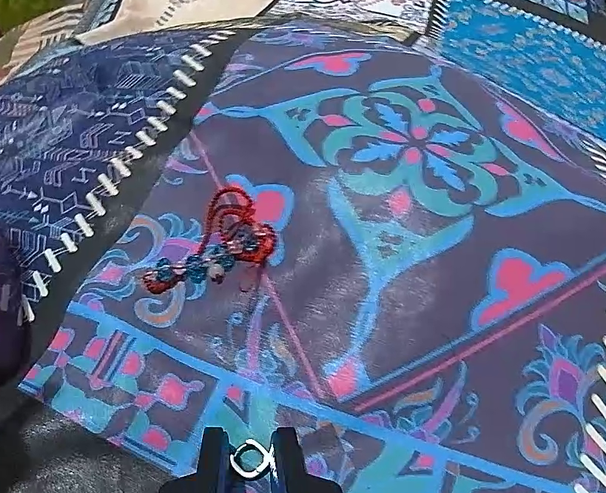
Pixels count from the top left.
Q: What's the distance to the spot at pixel (217, 86) from the camera position?
A: I'd estimate 7.8 in.
Q: How far apart, point to point, are the spot at pixel (78, 132) and the spot at pixel (488, 118)?
A: approx 7.4 in
Q: quick q: the spot at pixel (21, 344) under 3 in from the cam?
A: No
Q: Which is farther away in this picture, the spot at pixel (285, 95) or the spot at pixel (582, 78)?
A: The more distant is the spot at pixel (582, 78).
Q: Tell me the distance between the spot at pixel (332, 96) and the spot at pixel (582, 78).
A: Estimated: 14.5 in.
Q: Quick one: depth of the spot at pixel (78, 132)?
A: About 7.7 in.
Q: From the camera, how far is the spot at pixel (488, 118)?
A: The spot at pixel (488, 118) sits about 7.3 in away.
Q: does the spot at pixel (332, 96) exceed 3 in in distance from the camera
A: Yes
